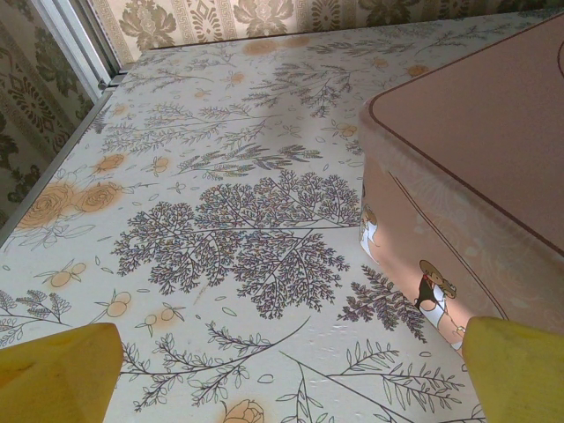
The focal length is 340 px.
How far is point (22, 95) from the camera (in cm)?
34.3
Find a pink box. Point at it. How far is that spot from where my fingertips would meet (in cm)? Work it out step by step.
Where the fingertips would meet: at (291, 337), depth ~ 9.4 cm
Pink box: at (463, 143), depth ~ 11.3 cm
Ahead = object depth - fingertip depth = 11.3 - 9.4 = 1.9 cm
Right of the fingertips ~ 5.7 cm
Down from the fingertips ~ -5.7 cm
Distance = sqrt(ahead**2 + right**2 + down**2) = sqrt(1.9**2 + 5.7**2 + (-5.7)**2) = 8.3 cm
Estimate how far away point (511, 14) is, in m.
0.36
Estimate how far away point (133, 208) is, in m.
0.24
